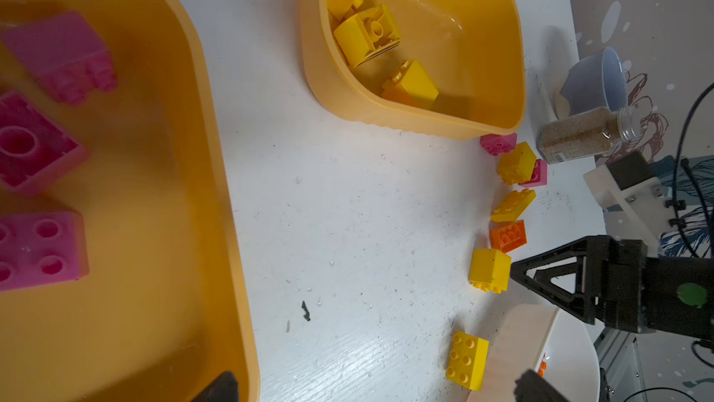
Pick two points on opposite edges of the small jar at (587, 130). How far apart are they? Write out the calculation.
True span: about 5.8 cm
Edges: (582, 113), (594, 154)
Span in pixels = sqrt((594 - 582)^2 + (154 - 113)^2) = 43 px
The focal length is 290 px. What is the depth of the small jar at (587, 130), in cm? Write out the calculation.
Distance from the camera = focal length * true span / span in pixels = 290 * 5.8 / 43 = 39.1 cm
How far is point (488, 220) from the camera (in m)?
0.376
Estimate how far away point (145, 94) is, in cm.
17.4
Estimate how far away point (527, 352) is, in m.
0.317
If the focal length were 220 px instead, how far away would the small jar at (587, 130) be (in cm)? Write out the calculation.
Distance from the camera = focal length * true span / span in pixels = 220 * 5.8 / 43 = 29.7 cm
